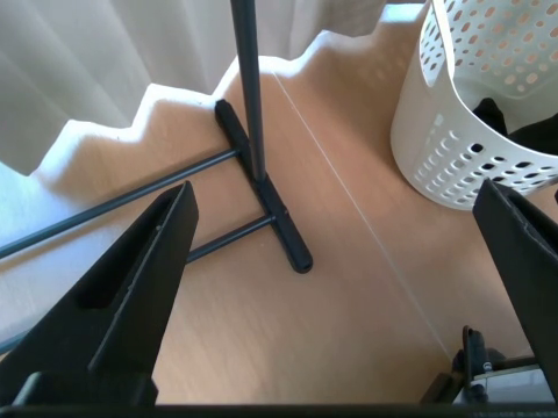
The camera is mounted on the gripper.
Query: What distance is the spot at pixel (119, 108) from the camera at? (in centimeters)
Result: approx. 75.4 cm
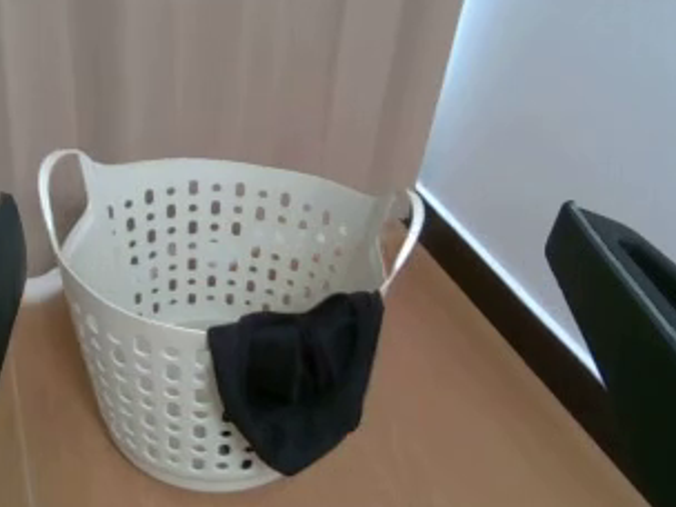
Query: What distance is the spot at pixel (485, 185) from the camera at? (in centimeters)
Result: approx. 131.0 cm
